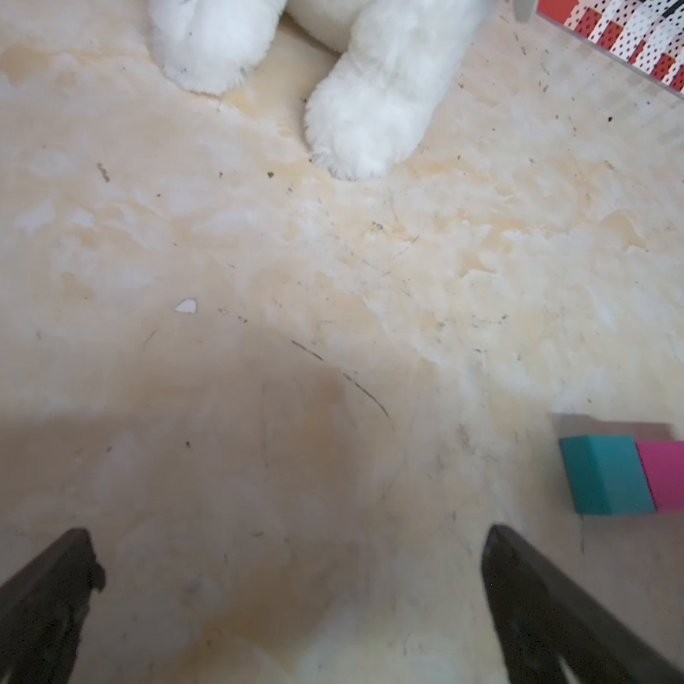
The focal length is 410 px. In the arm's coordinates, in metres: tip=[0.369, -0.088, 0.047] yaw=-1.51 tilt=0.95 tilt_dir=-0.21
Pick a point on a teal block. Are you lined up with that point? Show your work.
Teal block: pixel (602, 459)
Spot straight below the gripper: (244, 541)
Gap right in the image ≈ 0.151 m
Gap up in the image ≈ 0.027 m
Image right, in the arm's axes = (cos(yaw), sin(yaw)) = (cos(-1.51), sin(-1.51)) = (0.061, -0.998)
Image up, in the arm's axes = (-sin(yaw), cos(yaw)) = (0.998, 0.061)
Move = gap right × image right + gap up × image up = 0.151 × (0.061, -0.998) + 0.027 × (0.998, 0.061) = (0.036, -0.149) m
Target = tip + move = (0.369, -0.088) + (0.036, -0.149) = (0.405, -0.237) m
Length of the move = √(0.036² + (-0.149)²) = 0.153 m
Lined up (within 0.02 m)? 0.153 ≥ 0.02, so no
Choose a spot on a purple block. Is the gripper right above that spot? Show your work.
Purple block: pixel (683, 464)
Spot straight below the gripper: (244, 541)
Gap right in the image ≈ 0.204 m
Gap up in the image ≈ 0.028 m
Image right, in the arm's axes = (cos(yaw), sin(yaw)) = (cos(-1.51), sin(-1.51)) = (0.061, -0.998)
Image up, in the arm's axes = (-sin(yaw), cos(yaw)) = (0.998, 0.061)
Move = gap right × image right + gap up × image up = 0.204 × (0.061, -0.998) + 0.028 × (0.998, 0.061) = (0.040, -0.202) m
Target = tip + move = (0.369, -0.088) + (0.040, -0.202) = (0.409, -0.290) m
Length of the move = √(0.040² + (-0.202)²) = 0.206 m
Lined up (within 0.02 m)? 0.206 ≥ 0.02, so no
